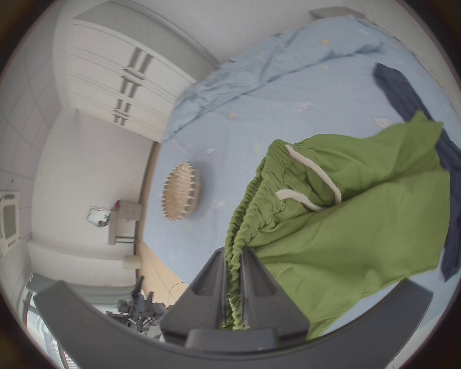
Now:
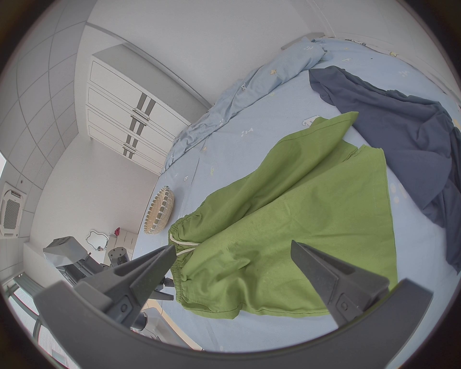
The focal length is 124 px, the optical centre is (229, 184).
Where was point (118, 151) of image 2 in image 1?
[109, 120]
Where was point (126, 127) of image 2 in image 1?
[117, 91]
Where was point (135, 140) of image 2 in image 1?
[128, 104]
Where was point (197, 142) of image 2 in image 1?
[216, 105]
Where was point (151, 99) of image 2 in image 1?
[147, 54]
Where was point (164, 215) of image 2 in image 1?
[194, 200]
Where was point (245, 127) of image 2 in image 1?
[297, 100]
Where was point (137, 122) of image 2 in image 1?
[130, 82]
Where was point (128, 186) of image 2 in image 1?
[122, 155]
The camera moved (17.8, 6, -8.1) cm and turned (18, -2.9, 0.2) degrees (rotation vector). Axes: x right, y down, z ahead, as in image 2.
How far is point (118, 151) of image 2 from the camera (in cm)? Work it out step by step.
In image 1: (109, 120)
Lens distortion: too large to triangulate
Depth by eye ≈ 175.6 cm
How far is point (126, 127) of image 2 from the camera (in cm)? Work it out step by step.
In image 1: (117, 91)
Lens distortion: too large to triangulate
Depth by eye ≈ 131.6 cm
